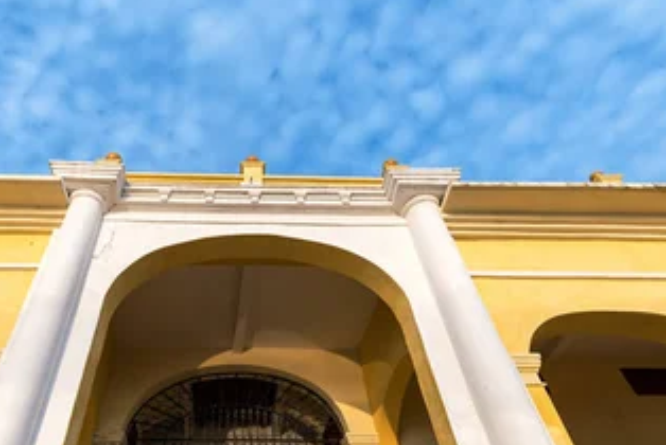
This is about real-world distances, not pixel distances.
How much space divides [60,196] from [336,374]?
425 centimetres

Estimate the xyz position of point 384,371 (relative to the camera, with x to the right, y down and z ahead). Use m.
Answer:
(0.61, 1.90, 6.91)

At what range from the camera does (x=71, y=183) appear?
5.26 metres

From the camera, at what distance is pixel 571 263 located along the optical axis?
6.04 metres

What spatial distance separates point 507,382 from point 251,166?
3642 millimetres

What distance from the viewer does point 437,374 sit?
451 cm

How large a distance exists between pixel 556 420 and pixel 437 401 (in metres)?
0.92

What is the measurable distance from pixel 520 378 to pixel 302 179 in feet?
10.3

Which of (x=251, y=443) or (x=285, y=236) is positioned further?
(x=251, y=443)

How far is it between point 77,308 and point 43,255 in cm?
102

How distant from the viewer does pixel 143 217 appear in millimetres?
5346

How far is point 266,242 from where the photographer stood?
5.55 metres

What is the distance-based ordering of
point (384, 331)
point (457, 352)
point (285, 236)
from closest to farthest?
point (457, 352)
point (285, 236)
point (384, 331)

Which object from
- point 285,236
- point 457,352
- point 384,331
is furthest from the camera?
point 384,331

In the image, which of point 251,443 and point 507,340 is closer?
point 507,340

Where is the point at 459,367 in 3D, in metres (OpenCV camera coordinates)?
(0.99, 1.19, 4.57)

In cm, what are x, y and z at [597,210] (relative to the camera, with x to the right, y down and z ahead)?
(280, -9, 654)

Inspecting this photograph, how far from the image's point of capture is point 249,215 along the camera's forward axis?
18.6 ft

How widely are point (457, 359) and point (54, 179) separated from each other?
421 centimetres

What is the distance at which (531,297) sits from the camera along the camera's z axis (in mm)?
5543

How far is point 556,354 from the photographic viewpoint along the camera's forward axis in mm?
8124

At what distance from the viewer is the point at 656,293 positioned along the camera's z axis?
5850 millimetres
